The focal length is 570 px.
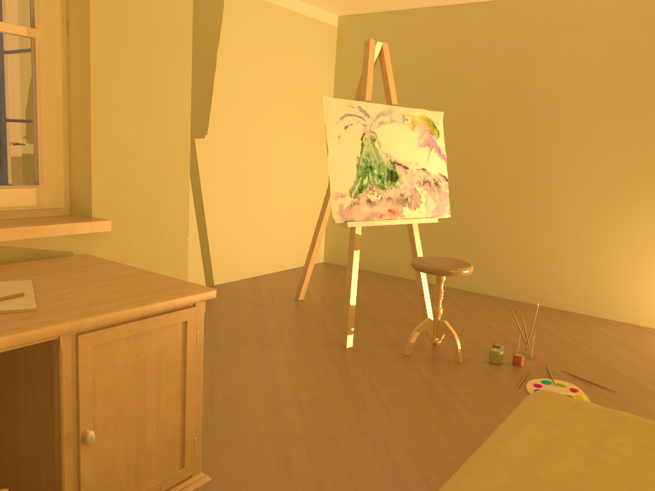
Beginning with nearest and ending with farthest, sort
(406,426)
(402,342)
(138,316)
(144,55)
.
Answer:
(138,316) < (144,55) < (406,426) < (402,342)

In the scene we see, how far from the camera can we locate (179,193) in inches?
94.8

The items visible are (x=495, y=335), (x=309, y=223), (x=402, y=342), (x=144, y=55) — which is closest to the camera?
(x=144, y=55)

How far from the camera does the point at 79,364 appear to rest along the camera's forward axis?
1364mm

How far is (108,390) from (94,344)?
0.47ft

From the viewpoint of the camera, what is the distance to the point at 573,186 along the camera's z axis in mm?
4353

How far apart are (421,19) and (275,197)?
2009 mm

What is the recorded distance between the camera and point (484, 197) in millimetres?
4765

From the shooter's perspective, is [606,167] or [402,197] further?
[606,167]

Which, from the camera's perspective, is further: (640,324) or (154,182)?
(640,324)

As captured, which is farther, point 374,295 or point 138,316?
point 374,295

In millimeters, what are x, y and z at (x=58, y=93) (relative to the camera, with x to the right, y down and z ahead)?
(-973, -552, 2051)

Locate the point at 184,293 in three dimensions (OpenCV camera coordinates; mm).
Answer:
(-407, 136, 1615)

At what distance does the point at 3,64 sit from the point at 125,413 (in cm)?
126

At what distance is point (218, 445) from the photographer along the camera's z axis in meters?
2.18

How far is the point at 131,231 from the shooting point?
2240mm

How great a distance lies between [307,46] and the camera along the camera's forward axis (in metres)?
5.12

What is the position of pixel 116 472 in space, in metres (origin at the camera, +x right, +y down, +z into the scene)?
(-0.56, 0.61, 1.51)

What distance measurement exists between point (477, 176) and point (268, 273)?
79.2 inches

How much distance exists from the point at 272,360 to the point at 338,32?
141 inches

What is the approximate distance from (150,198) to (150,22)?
68 cm

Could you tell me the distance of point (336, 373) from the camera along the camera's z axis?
2955 millimetres

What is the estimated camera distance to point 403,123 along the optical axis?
3619mm
